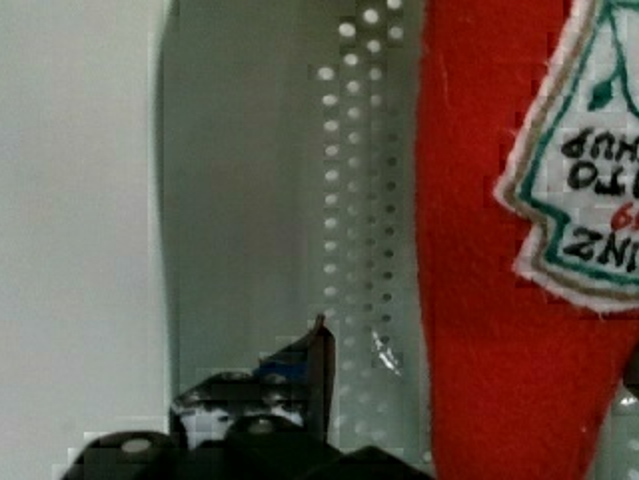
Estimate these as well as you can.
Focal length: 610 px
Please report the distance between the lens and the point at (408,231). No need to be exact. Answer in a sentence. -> The point at (408,231) appears at a camera distance of 7 inches.
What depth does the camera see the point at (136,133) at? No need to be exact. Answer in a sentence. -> The point at (136,133) has a depth from the camera of 7 inches.
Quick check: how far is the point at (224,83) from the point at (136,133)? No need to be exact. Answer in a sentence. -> A string stretched from the point at (224,83) to the point at (136,133) would measure 1 inch.
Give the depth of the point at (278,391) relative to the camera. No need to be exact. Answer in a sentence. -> From where the picture was taken, the point at (278,391) is about 5 inches away.
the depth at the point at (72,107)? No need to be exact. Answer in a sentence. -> Measured from the camera, the point at (72,107) is 7 inches away.
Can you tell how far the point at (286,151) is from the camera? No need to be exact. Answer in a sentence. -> Seen from the camera, the point at (286,151) lies at a depth of 7 inches.
